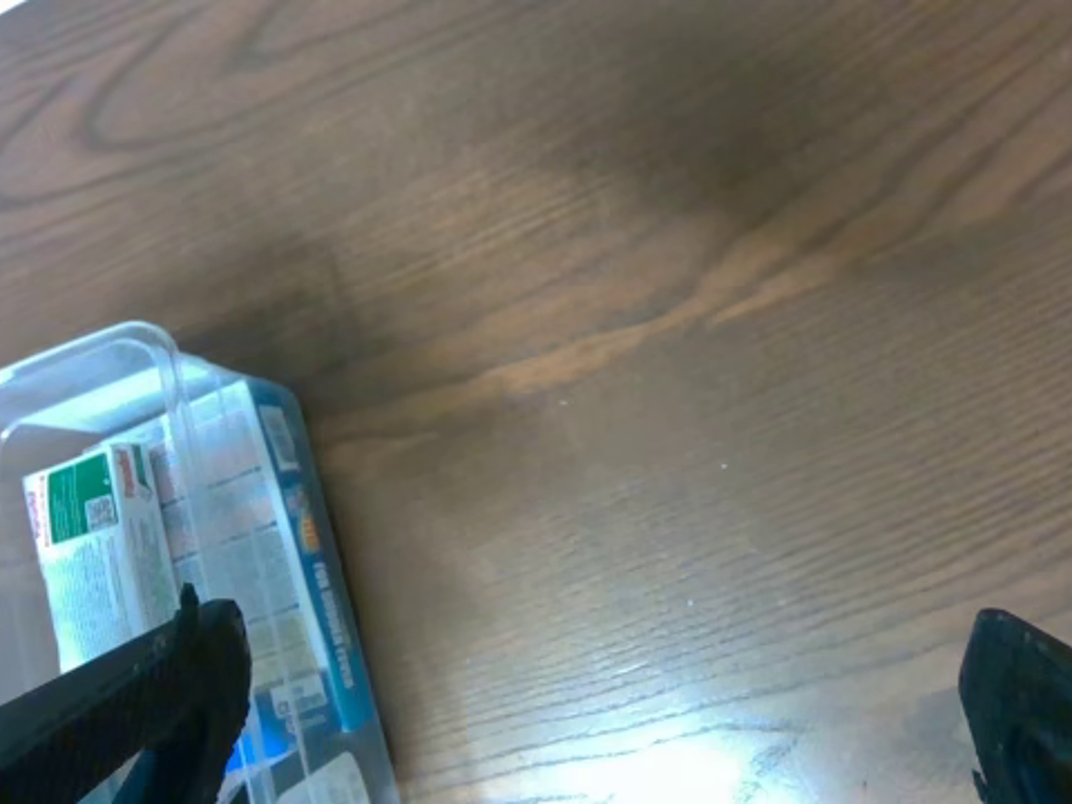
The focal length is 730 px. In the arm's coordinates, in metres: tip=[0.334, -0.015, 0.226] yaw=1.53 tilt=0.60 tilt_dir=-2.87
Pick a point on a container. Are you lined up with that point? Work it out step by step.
Container: pixel (16, 423)
Going straight down, the gripper lands at: (712, 549)
Error right in the picture: about -0.303 m
Error up in the picture: about 0.054 m
Picture right, in the arm's axes = (cos(yaw), sin(yaw)) = (cos(1.53), sin(1.53)) = (0.041, 0.999)
Picture up, in the arm's axes = (-sin(yaw), cos(yaw)) = (-0.999, 0.041)
Move = error right * picture right + error up * picture up = -0.303 * (0.041, 0.999) + 0.054 * (-0.999, 0.041) = (-0.066, -0.300) m
Target = tip + move = (0.334, -0.015) + (-0.066, -0.300) = (0.268, -0.315) m
Distance to move = sqrt((-0.066)^2 + (-0.300)^2) = 0.307 m
Lined up (within 0.02 m)? 0.307 >= 0.02, so no
